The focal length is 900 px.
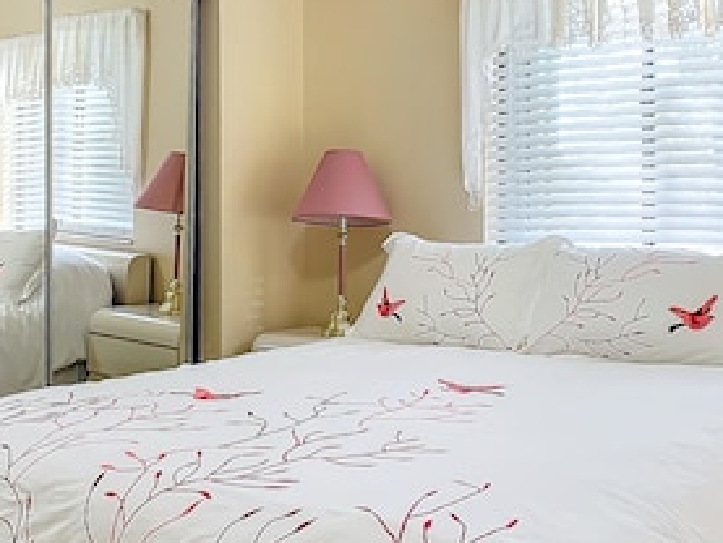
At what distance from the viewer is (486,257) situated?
303 cm

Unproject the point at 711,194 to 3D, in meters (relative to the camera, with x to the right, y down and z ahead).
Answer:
(1.25, -0.28, 3.14)

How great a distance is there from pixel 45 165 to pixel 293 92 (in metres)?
1.36

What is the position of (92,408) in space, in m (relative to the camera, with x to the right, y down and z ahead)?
(-0.57, 0.29, 2.00)

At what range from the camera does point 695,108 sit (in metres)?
3.16

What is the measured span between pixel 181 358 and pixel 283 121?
117cm

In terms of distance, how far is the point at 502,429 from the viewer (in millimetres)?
1796

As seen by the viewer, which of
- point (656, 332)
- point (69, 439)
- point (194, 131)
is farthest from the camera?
point (194, 131)

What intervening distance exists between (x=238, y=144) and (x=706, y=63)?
195 cm

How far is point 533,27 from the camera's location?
3.47 meters

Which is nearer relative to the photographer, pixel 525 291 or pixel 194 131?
pixel 525 291

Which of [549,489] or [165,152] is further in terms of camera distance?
[165,152]

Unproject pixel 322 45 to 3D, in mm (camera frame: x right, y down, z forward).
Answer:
(-179, -1059, 4169)

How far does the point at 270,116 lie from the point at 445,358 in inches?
73.7

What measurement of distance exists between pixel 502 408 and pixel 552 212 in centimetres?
167

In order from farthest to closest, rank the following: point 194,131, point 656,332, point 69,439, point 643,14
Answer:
point 194,131 > point 643,14 > point 656,332 > point 69,439

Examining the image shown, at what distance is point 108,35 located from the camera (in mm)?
3446

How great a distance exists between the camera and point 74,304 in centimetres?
340

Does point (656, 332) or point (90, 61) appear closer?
point (656, 332)

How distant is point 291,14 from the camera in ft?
13.7

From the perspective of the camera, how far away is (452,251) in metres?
3.12

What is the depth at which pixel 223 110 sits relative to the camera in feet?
12.7

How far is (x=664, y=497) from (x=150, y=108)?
9.09 feet
